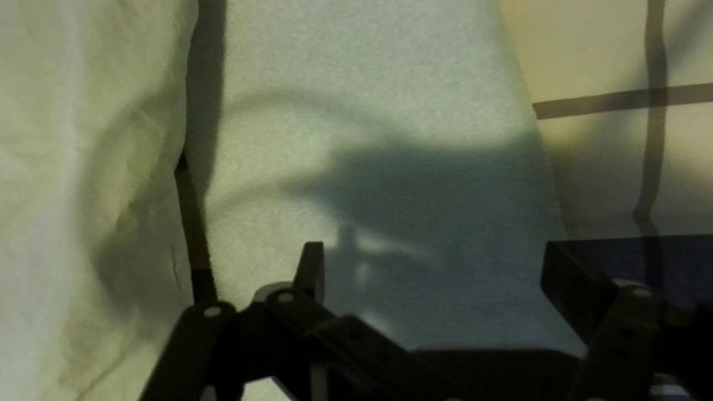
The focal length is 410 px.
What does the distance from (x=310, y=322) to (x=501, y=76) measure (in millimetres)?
168

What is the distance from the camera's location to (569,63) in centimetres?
21.7

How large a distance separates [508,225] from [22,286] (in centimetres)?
23.1

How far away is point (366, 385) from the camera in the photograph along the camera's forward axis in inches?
3.14

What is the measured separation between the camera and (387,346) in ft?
0.288

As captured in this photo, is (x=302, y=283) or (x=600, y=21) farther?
(x=600, y=21)

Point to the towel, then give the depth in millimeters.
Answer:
[356, 61], 226 millimeters

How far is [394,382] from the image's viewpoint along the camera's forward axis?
0.076 metres

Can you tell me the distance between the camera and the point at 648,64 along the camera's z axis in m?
0.210

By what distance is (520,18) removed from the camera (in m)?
0.220

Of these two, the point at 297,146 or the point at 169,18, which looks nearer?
the point at 169,18

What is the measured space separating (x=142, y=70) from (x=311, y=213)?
0.364 feet

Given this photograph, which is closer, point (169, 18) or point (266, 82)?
point (169, 18)

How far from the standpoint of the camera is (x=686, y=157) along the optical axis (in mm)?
212

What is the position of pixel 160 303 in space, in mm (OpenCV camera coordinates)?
(-98, 50, 202)

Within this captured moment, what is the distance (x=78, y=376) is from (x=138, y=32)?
0.155 meters

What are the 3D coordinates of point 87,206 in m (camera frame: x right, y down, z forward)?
(-0.117, 0.001, 0.175)

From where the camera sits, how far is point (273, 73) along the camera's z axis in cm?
23.6
